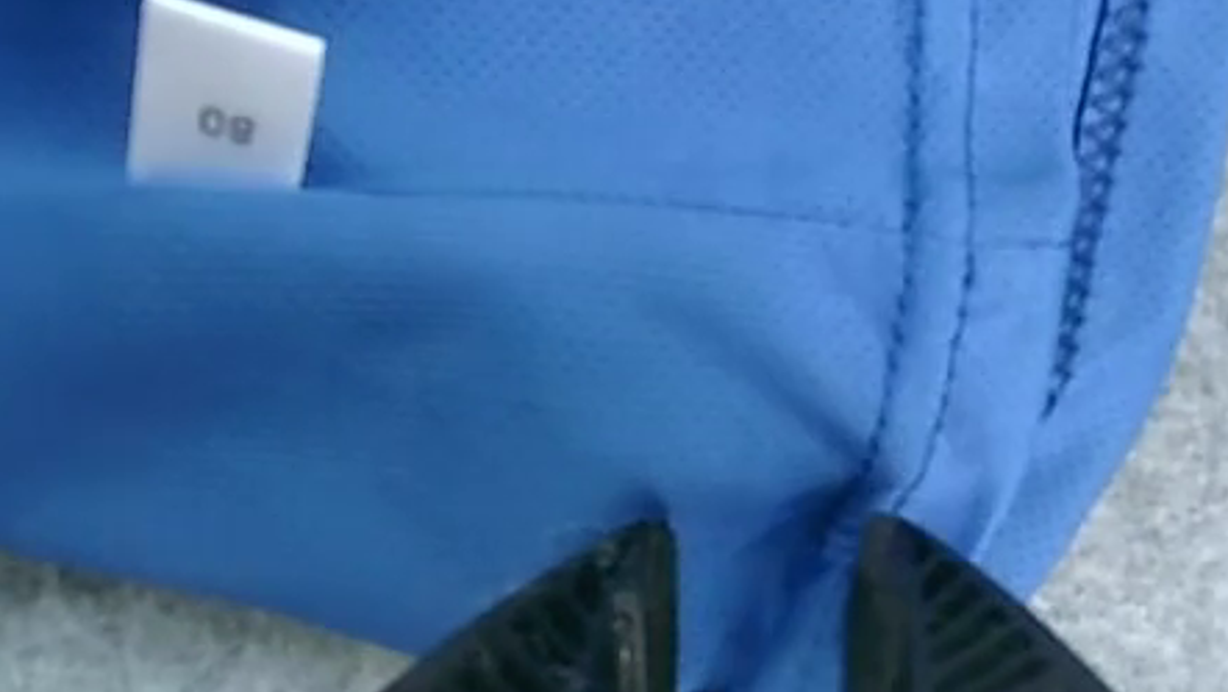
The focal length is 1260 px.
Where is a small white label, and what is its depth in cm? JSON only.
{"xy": [226, 90], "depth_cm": 11.4}
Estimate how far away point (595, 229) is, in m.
0.114
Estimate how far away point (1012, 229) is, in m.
0.118
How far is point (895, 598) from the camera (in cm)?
10.9
